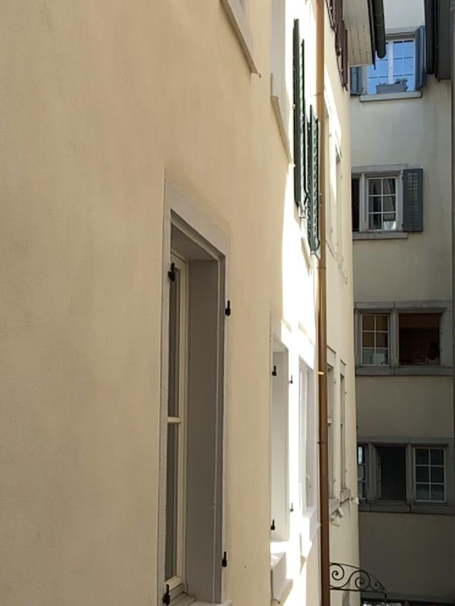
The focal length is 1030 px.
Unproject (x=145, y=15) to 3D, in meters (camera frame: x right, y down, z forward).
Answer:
(-0.26, -0.91, 3.25)

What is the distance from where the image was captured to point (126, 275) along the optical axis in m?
3.06

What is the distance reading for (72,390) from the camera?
8.50 feet

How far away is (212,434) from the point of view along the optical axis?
4.80 m

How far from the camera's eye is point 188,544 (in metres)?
4.56

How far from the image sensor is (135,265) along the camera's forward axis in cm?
314

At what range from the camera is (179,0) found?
12.2 ft

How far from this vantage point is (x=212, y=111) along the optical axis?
4.34m

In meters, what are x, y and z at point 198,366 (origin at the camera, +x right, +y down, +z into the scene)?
(-0.13, 0.29, 4.68)

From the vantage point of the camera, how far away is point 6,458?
2.13 meters

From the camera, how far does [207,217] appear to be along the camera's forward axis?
4379mm

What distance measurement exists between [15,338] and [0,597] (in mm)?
545

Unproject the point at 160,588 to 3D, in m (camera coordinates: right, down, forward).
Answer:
(-0.26, 1.08, 3.85)
